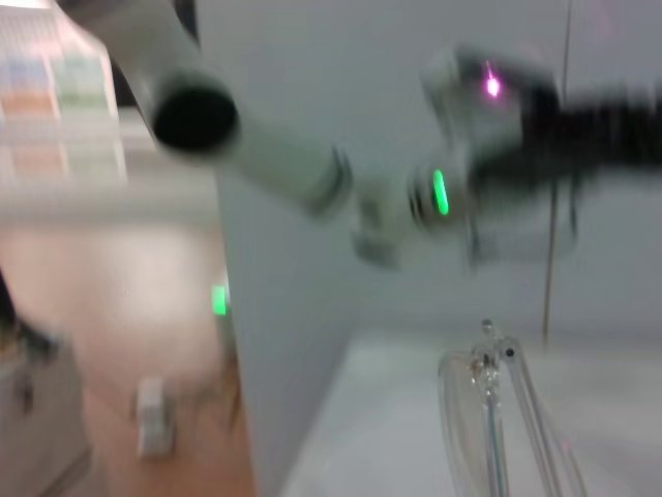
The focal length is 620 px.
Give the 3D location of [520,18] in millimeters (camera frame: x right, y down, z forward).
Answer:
(183, -233, 635)

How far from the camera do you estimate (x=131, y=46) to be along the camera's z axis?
360 millimetres

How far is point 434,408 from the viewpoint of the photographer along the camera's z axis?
580 mm

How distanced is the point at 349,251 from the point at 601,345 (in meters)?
0.296

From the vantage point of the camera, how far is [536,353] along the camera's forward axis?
66.4 cm

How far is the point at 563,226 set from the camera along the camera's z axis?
2.302 ft

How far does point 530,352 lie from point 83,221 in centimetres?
332.8

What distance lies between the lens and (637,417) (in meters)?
0.545

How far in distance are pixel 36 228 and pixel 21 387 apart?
2525 mm

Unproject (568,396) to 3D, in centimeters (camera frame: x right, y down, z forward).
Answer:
(21.3, 13.5, 58.4)

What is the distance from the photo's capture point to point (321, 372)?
2.704 feet

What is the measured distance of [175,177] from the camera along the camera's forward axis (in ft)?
13.893

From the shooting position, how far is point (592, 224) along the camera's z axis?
2.279 feet

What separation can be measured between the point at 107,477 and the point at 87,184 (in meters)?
2.607

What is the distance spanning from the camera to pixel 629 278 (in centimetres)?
70.9

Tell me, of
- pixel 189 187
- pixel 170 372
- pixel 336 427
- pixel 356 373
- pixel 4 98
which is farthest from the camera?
pixel 189 187

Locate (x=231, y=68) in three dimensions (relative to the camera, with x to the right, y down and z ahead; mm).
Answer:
(-120, -204, 709)

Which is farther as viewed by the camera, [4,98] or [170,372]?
[4,98]

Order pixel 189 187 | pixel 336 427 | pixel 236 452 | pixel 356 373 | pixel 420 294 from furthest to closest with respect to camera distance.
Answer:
pixel 189 187 > pixel 236 452 > pixel 420 294 > pixel 356 373 > pixel 336 427

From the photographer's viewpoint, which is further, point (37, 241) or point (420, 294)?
point (37, 241)

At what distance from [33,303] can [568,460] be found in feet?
8.275

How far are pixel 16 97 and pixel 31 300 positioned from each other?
1.155 metres
